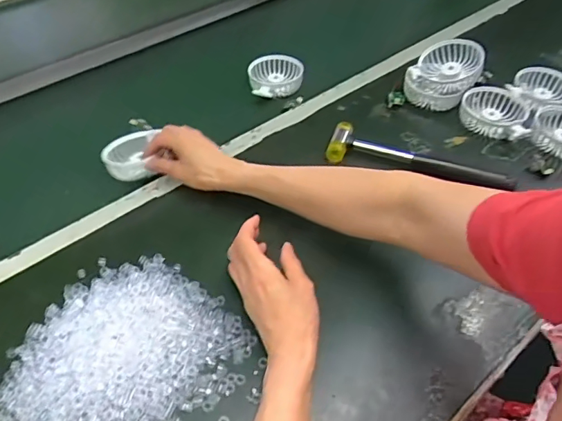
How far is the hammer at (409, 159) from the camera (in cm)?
63.2
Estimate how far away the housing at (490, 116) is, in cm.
69.5
